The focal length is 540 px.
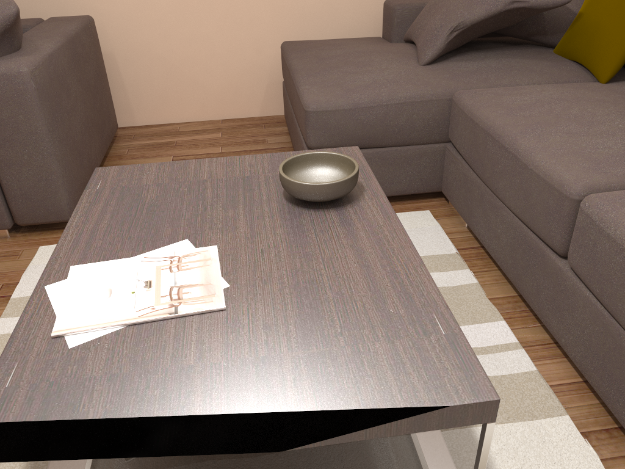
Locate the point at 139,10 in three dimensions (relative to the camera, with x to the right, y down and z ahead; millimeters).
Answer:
(-1077, -1392, 3369)

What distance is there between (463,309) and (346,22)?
7.74ft

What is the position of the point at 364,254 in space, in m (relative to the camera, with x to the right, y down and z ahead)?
(0.12, 0.05, 1.25)

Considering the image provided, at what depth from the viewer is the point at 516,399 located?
158cm

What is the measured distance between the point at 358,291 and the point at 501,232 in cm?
108

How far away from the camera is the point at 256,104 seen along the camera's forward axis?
12.4ft

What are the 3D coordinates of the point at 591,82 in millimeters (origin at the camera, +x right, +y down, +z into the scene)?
(1260, -689, 2448)

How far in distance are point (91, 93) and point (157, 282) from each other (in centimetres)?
215

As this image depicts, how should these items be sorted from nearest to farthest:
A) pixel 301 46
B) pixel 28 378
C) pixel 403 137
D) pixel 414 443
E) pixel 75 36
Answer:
pixel 28 378 → pixel 414 443 → pixel 403 137 → pixel 75 36 → pixel 301 46

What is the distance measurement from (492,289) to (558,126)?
0.63m

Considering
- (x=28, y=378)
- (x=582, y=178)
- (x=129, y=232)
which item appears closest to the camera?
(x=28, y=378)

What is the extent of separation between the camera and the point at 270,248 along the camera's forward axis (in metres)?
1.28

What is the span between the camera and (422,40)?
2.67 metres

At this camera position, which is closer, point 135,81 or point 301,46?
point 301,46

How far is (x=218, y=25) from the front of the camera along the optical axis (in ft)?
11.4

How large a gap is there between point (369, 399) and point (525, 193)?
3.82ft

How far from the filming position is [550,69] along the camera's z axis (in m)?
2.53

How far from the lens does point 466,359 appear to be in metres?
0.95

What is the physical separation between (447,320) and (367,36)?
118 inches

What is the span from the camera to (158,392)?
909 mm

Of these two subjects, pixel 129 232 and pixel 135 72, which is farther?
pixel 135 72

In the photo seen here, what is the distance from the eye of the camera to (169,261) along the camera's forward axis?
1239 millimetres

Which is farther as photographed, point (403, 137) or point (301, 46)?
point (301, 46)
